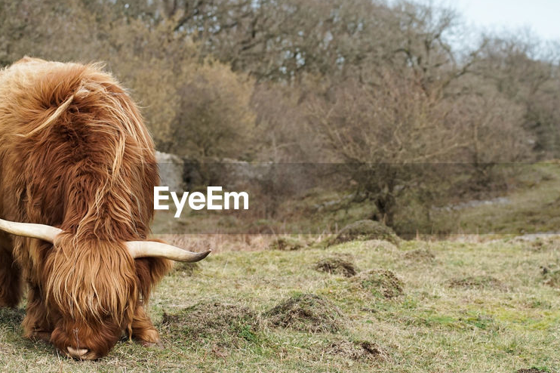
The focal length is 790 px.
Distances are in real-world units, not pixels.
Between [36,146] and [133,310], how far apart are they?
1338 millimetres

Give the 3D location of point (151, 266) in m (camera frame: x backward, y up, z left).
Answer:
(-5.28, -0.53, 0.86)

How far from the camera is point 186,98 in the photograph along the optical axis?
28.2 metres

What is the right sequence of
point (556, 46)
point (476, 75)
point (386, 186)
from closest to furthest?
point (386, 186)
point (476, 75)
point (556, 46)

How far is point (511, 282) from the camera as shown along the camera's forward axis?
9195mm

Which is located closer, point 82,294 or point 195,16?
point 82,294

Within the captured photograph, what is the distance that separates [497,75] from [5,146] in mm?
36698

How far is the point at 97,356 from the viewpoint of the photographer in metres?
4.97

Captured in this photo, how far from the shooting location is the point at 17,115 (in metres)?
5.83

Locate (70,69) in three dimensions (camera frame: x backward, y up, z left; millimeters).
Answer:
(-6173, 913, 1631)

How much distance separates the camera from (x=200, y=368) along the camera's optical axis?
5.01 metres

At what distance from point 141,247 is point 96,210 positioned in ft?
1.21

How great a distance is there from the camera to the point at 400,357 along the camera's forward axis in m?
5.75

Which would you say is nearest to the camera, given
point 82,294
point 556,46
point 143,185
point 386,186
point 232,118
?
point 82,294

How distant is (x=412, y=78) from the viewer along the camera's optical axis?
2089cm

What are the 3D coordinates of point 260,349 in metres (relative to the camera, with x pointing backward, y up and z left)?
(-5.50, -1.14, 0.13)

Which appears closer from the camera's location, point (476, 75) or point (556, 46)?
point (476, 75)

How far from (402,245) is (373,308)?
209 inches

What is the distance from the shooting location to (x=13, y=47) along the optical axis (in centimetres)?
1850

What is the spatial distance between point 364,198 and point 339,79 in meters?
21.8

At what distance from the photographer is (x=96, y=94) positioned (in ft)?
18.9

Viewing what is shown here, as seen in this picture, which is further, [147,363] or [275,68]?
[275,68]

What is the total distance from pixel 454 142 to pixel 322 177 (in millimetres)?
3330
